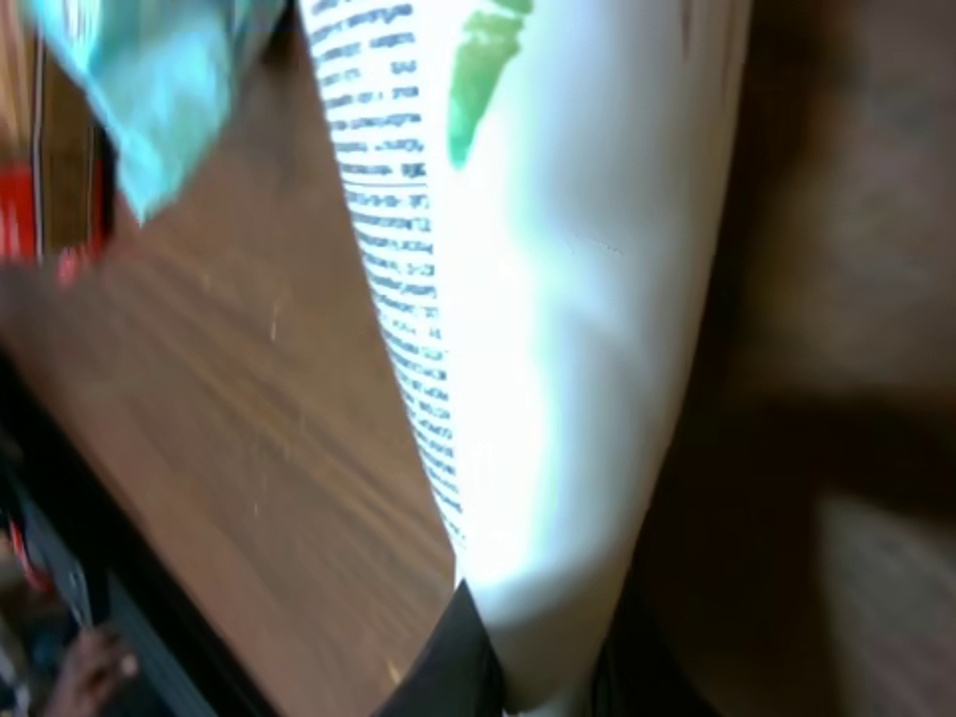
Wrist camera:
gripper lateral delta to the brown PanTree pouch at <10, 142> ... 15 cm left
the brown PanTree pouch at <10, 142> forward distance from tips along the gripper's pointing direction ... 11 cm
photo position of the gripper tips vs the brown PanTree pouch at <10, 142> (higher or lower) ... lower
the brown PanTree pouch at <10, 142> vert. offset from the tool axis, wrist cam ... 5 cm up
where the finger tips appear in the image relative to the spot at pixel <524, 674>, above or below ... above
